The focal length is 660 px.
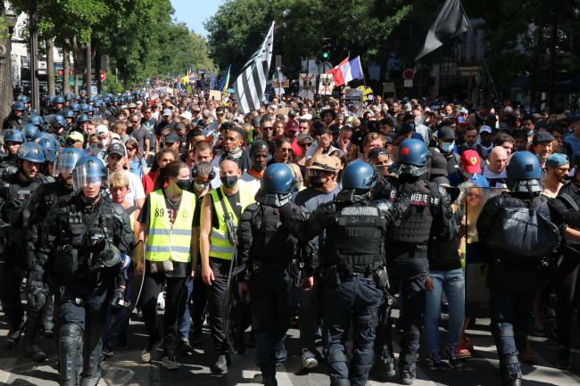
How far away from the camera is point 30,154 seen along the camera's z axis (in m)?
5.87

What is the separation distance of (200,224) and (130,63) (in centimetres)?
4868

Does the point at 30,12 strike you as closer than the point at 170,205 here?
No

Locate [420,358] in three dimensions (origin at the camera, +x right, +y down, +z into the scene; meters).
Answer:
(1.20, 1.52, 6.02)

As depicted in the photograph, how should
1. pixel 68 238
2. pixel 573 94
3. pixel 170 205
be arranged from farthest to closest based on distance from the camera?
pixel 573 94 → pixel 170 205 → pixel 68 238

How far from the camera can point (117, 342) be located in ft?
20.8

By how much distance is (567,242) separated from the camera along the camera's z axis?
563 cm

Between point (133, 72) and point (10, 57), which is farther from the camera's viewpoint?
point (133, 72)

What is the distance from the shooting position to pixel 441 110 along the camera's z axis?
21.2m

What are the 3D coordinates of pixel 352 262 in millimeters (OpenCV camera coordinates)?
(457, 506, 4762)

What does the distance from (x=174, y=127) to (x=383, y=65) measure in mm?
43634

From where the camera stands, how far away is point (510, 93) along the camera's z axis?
128 feet

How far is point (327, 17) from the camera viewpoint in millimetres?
54875

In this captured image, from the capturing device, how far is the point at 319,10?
55.1 meters

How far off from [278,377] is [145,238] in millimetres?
1670

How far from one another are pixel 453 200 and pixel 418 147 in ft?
2.85

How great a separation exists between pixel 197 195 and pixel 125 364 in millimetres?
1680

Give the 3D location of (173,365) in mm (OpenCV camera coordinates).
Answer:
(-1002, 1482, 5637)

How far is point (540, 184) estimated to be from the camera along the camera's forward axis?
17.1ft

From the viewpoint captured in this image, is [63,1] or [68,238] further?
[63,1]

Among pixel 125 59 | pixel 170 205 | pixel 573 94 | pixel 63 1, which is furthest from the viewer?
pixel 125 59

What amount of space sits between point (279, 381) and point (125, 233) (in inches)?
70.0

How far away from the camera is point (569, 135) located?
9664mm
